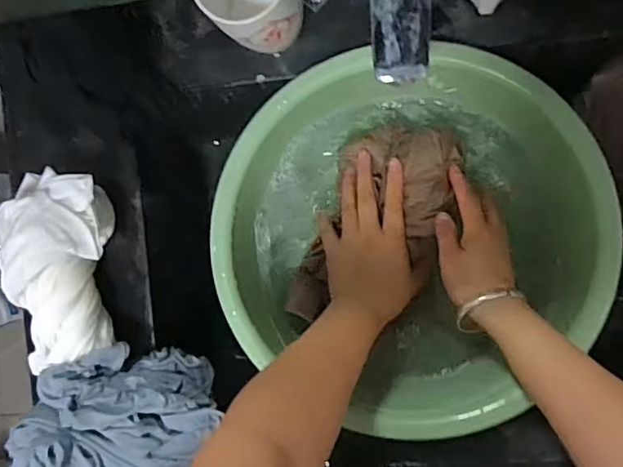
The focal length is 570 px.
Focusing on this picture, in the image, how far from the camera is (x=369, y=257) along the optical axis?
536mm

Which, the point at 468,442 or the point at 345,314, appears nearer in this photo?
the point at 345,314

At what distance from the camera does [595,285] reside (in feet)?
1.57

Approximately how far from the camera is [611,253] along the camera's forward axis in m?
0.47

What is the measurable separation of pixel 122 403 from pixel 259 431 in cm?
19.7

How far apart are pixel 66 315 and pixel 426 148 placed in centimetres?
36.9

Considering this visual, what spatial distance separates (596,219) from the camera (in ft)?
1.55

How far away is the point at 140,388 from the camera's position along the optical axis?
498 millimetres

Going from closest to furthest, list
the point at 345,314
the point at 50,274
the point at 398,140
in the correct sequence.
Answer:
the point at 345,314, the point at 50,274, the point at 398,140

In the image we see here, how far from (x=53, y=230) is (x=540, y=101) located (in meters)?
0.43

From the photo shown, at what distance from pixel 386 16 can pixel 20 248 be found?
0.35 meters

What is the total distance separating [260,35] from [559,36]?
0.854 ft

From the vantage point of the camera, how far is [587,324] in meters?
0.48

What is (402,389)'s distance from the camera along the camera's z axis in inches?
20.54

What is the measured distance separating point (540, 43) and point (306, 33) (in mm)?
208

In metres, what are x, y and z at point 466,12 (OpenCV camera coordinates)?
(0.136, -0.194, 0.501)

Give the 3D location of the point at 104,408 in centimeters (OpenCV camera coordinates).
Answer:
(-17.8, 15.0, 48.6)

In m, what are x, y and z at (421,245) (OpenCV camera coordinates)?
(0.108, 0.012, 0.558)

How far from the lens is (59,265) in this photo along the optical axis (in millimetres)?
503

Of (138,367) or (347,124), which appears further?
(347,124)

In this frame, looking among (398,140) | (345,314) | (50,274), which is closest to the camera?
(345,314)

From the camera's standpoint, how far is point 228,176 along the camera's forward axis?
1.687 feet

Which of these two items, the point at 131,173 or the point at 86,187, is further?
the point at 131,173
